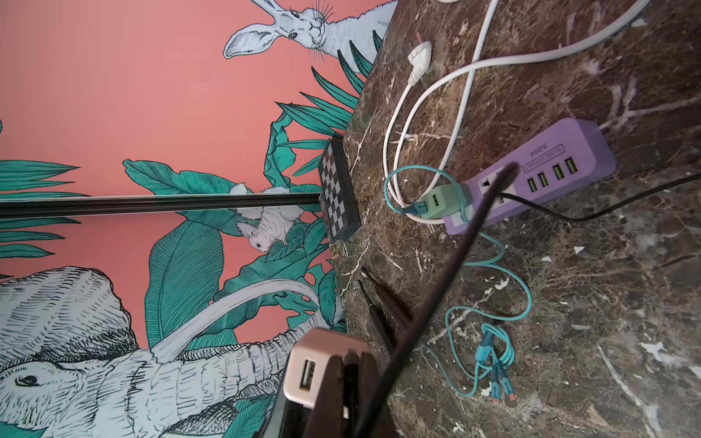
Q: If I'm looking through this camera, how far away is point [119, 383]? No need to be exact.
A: Looks like 571 mm.
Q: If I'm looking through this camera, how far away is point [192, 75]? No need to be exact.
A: Looks like 492 mm.
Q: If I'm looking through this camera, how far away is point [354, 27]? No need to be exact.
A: Looks like 485 mm.
